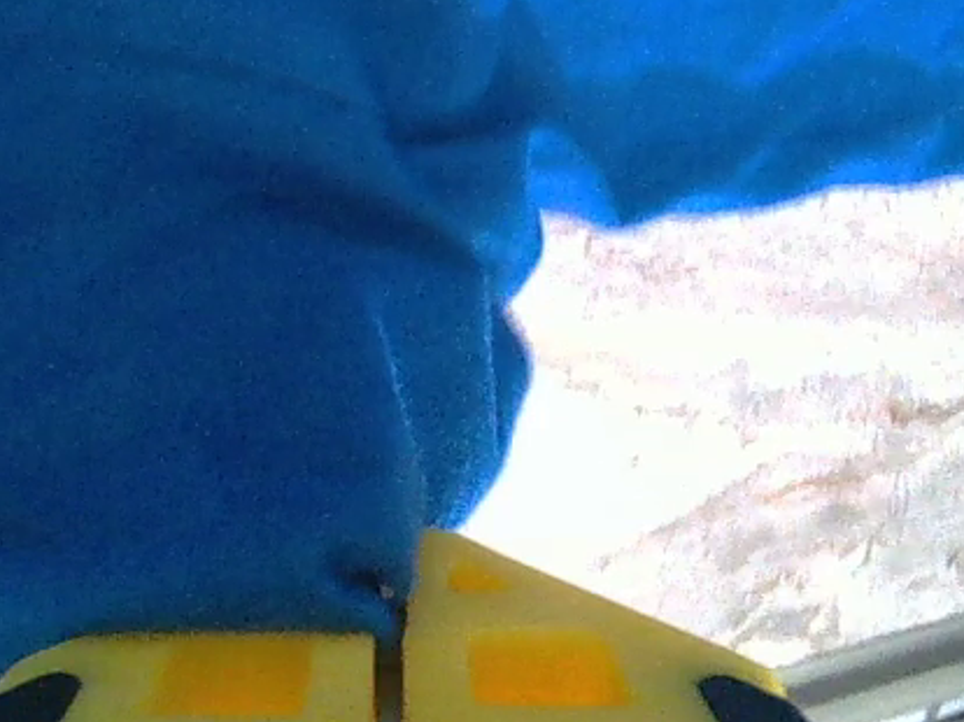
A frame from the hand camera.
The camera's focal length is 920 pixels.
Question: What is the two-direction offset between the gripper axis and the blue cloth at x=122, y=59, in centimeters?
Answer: 4 centimeters to the left; 4 centimeters up

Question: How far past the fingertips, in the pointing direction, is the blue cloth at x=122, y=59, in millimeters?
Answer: 50 millimeters

